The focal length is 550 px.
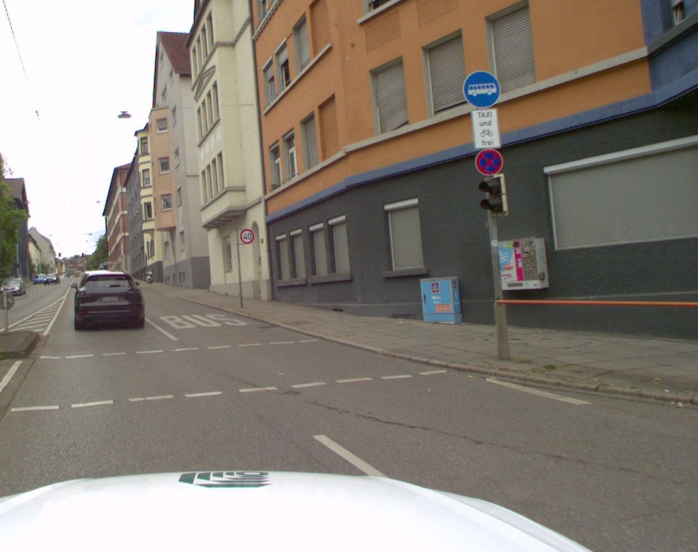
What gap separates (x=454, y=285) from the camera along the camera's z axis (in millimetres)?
13558

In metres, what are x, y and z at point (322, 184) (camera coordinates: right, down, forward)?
(-0.97, -2.85, 17.60)

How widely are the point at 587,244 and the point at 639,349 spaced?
2.68 m

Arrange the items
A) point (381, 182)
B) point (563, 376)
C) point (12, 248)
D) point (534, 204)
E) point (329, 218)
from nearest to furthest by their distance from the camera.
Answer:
point (563, 376), point (534, 204), point (381, 182), point (329, 218), point (12, 248)

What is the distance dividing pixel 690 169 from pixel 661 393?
5447mm

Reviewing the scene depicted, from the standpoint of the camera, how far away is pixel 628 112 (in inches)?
449

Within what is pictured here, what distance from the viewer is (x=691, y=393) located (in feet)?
23.7

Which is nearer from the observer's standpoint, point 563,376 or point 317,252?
point 563,376

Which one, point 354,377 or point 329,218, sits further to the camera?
point 329,218

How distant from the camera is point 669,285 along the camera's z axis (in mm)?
11198

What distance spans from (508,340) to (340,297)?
6.68 meters

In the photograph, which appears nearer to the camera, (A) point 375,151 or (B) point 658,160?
(B) point 658,160

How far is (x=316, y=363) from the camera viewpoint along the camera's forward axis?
30.0 ft

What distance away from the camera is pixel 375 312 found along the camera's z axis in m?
15.4

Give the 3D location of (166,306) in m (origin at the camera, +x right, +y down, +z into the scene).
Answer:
(-8.07, 1.35, 22.92)

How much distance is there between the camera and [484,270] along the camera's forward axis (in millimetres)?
13398

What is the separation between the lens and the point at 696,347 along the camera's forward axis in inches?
407

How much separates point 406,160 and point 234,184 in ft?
38.3

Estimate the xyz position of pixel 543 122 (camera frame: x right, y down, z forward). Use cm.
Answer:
(373, -307, 1230)

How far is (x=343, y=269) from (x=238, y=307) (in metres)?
5.24

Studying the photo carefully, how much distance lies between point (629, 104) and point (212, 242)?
2288 centimetres

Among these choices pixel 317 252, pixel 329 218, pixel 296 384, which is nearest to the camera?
pixel 296 384

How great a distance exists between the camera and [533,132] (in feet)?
40.9
